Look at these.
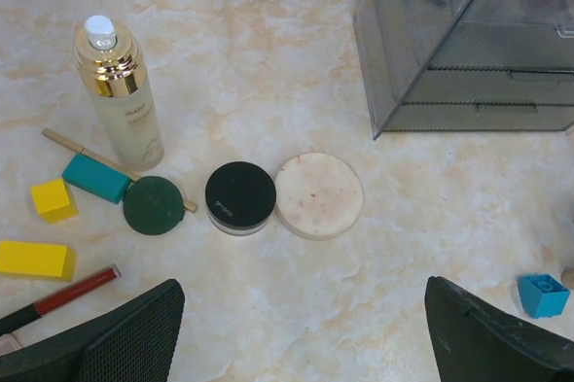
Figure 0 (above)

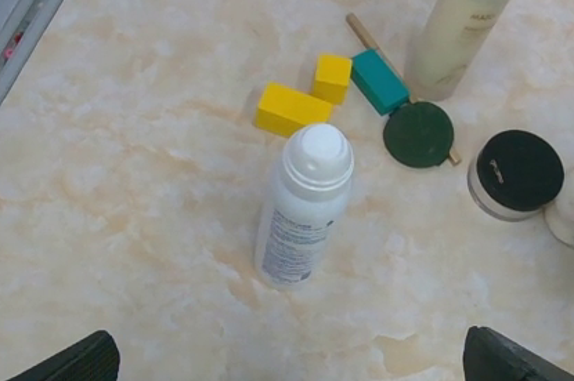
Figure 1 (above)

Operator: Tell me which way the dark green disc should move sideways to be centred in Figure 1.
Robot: left
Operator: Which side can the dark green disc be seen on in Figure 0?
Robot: left
